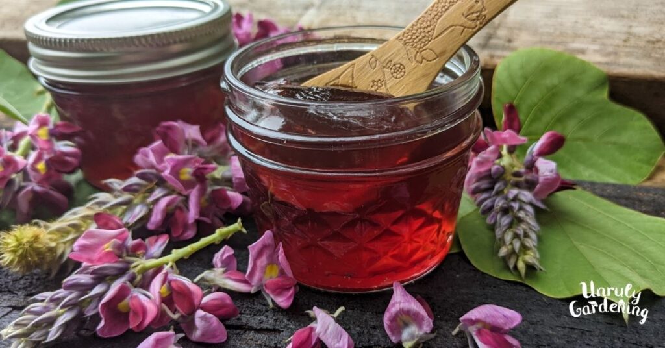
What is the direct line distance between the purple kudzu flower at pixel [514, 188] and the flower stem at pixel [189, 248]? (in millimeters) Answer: 99 millimeters
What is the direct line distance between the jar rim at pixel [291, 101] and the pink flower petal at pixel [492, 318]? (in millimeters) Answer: 77 millimeters
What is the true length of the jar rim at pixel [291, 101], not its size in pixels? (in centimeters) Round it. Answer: 7 centimeters
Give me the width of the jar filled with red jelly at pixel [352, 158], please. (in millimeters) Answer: 77 millimeters
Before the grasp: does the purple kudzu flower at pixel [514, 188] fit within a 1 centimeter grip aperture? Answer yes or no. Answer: No
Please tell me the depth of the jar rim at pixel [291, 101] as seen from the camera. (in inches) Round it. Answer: 9 inches
